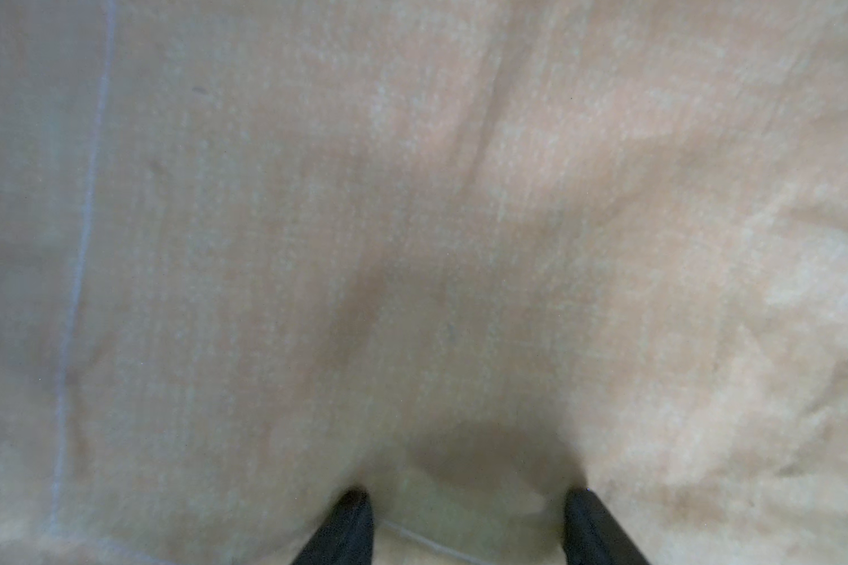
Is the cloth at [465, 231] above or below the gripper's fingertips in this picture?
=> above
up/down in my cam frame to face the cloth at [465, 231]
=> up
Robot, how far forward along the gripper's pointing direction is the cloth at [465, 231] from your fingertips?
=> 2.2 cm
